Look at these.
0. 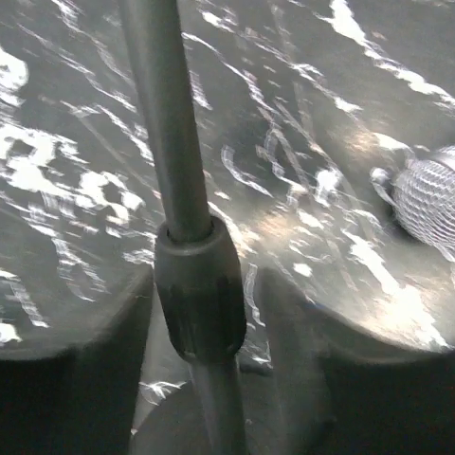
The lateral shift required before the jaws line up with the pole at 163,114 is 0.8cm left.
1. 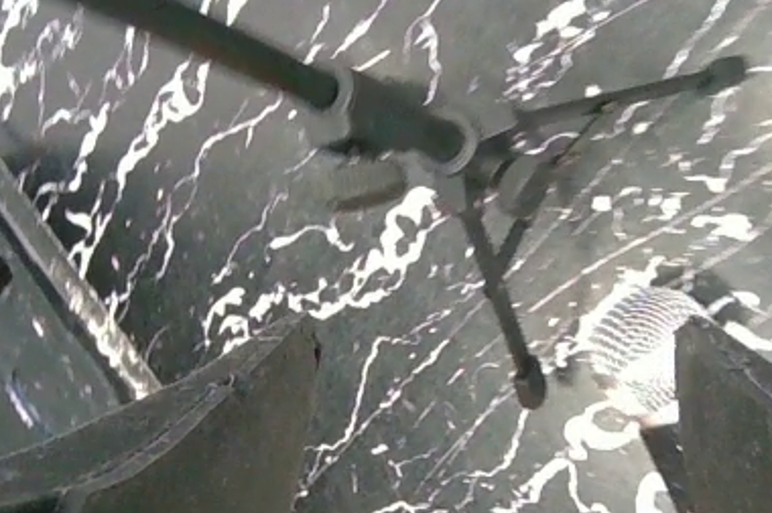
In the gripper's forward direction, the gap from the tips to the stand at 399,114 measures 8.7cm.
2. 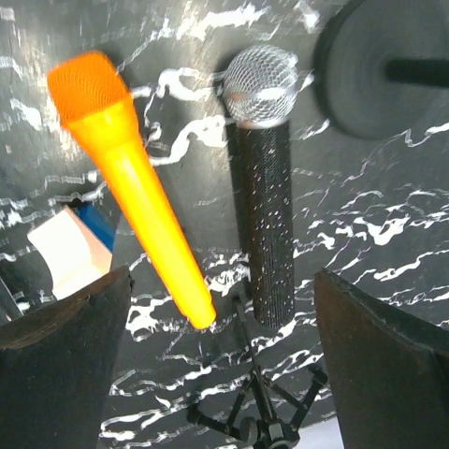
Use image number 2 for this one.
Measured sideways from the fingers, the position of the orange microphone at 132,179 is 6.2cm left.
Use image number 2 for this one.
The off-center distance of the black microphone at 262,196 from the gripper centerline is 3.0cm right.
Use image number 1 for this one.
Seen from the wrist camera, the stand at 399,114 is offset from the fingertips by 2.7cm left.
